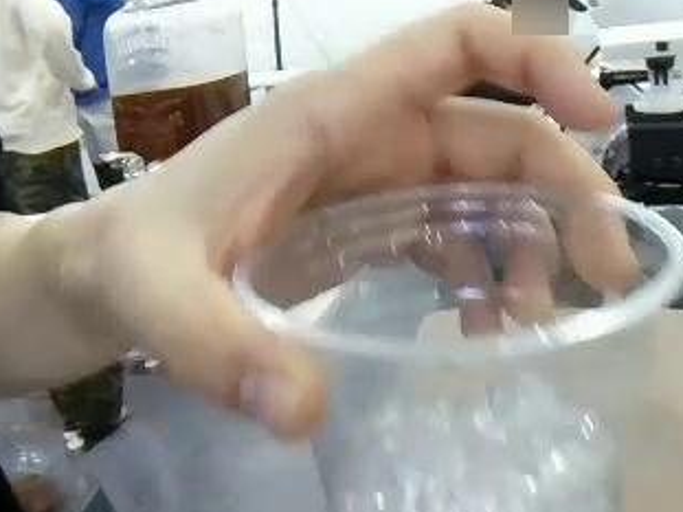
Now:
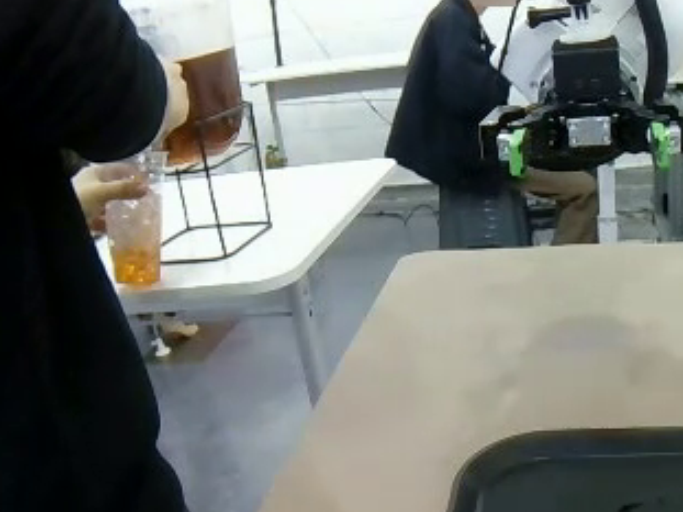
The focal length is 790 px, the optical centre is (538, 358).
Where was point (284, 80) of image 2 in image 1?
[283, 85]
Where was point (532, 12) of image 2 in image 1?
[604, 73]
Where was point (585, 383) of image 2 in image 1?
[646, 493]
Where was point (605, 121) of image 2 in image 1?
out of view
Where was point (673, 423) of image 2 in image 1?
out of view
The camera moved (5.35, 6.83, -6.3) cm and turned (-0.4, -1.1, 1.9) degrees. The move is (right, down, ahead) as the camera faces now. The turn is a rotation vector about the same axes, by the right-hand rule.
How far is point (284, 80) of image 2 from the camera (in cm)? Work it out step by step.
Same point in image 1: (283, 85)
Lens distortion: too large to triangulate
Estimated depth ≈ 320.9 cm
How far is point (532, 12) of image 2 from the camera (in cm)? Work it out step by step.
Same point in image 1: (604, 73)
Lens distortion: too large to triangulate
Estimated depth ≈ 57.9 cm
